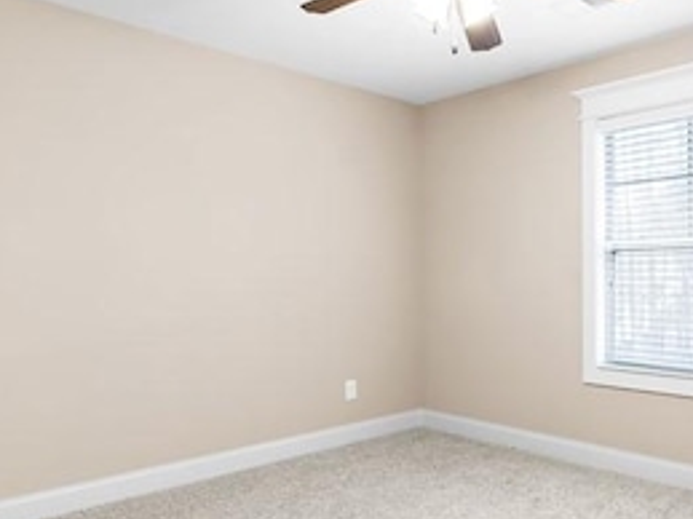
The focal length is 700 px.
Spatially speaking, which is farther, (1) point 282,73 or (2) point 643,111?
(1) point 282,73

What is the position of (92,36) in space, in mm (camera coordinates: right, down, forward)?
(-1169, -1066, 3685)

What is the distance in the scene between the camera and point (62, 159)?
11.8 ft

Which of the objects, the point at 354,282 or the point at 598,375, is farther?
the point at 354,282

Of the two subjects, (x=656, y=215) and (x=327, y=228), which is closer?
(x=656, y=215)

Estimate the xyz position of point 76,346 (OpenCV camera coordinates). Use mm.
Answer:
(-1242, 427, 3612)

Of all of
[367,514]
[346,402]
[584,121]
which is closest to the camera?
[367,514]

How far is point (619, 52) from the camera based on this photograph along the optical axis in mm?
3732

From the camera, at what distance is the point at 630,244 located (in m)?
3.73

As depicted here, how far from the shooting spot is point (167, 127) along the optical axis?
12.9ft

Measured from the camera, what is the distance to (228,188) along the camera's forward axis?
4139 mm

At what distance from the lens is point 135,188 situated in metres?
3.80

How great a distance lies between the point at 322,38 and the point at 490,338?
211 cm

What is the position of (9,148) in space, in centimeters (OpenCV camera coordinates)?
(-144, -48, 344)

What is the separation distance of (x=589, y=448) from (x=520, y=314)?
933 millimetres

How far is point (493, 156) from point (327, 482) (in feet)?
7.44

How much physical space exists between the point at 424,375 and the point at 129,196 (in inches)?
92.3

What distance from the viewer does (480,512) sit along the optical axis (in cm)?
320

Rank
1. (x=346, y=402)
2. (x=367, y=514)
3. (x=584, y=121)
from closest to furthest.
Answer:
(x=367, y=514), (x=584, y=121), (x=346, y=402)

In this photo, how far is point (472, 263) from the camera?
4.64 meters

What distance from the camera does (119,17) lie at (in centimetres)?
371

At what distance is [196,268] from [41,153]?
0.93 meters

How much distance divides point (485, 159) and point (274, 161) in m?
1.35
